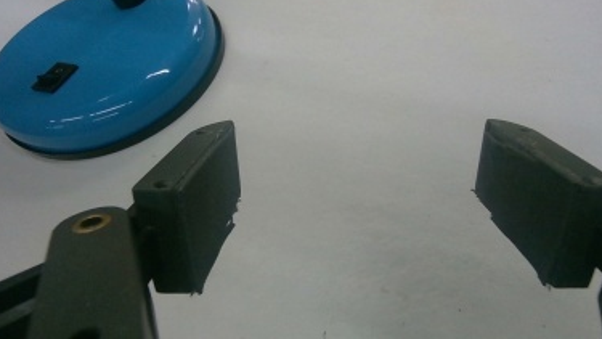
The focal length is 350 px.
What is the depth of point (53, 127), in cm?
17.9
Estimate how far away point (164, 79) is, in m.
0.189
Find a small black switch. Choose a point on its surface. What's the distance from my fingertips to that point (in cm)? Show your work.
Where the fingertips would meet: pixel (360, 172), depth ≈ 11.2 cm
Small black switch: pixel (52, 81), depth ≈ 18.9 cm
Forward = object depth - fingertip depth = 18.9 - 11.2 = 7.7 cm
Right of the fingertips ≈ -16.2 cm
Down from the fingertips ≈ -4.4 cm
Total distance = sqrt(forward^2 + right^2 + down^2) = sqrt(7.7^2 + (-16.2)^2 + (-4.4)^2) = 18.5 cm
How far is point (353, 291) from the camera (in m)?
0.136
